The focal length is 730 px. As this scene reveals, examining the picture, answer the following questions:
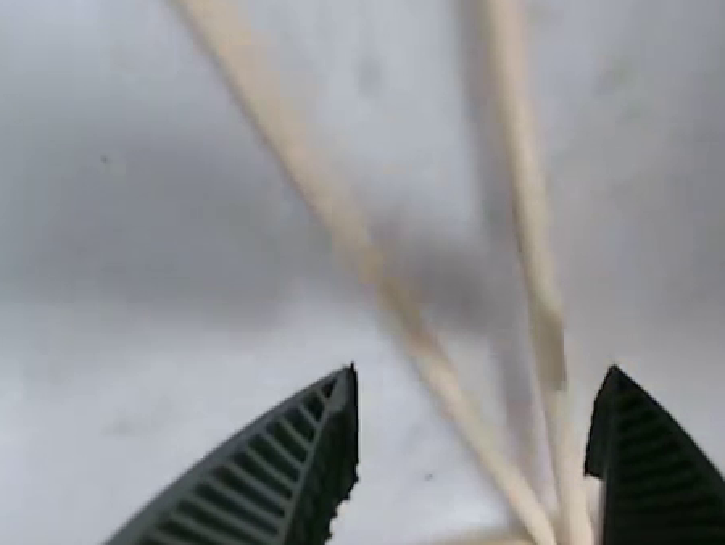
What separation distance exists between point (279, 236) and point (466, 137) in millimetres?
38

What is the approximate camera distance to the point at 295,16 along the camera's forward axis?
11.3 cm

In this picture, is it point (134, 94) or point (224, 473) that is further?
point (134, 94)

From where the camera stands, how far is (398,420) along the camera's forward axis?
0.153 meters

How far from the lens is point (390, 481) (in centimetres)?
16.2

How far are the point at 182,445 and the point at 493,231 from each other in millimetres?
81

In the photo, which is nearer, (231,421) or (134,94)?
(134,94)

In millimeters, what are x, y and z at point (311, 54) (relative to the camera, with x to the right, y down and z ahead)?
(-8, -35, 116)

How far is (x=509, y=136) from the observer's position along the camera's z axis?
0.394 feet

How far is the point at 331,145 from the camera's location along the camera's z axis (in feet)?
0.403

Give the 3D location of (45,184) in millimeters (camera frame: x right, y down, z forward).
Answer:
(-54, -15, 130)

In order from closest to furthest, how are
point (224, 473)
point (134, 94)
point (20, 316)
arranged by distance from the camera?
point (224, 473) < point (134, 94) < point (20, 316)

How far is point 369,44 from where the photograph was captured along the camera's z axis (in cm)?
11.4

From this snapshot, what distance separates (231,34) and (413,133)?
0.108 ft

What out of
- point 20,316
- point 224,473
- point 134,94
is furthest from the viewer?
point 20,316

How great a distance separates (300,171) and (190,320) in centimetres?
3.8

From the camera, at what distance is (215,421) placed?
0.155m

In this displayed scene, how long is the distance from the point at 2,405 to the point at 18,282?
0.031 m

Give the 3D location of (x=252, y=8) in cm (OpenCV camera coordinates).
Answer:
(-1.7, -4.1, 11.3)

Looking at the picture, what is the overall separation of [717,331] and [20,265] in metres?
0.132

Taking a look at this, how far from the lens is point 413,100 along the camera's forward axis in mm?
118

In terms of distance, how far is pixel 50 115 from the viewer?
4.84 inches

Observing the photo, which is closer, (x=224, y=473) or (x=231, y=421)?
(x=224, y=473)
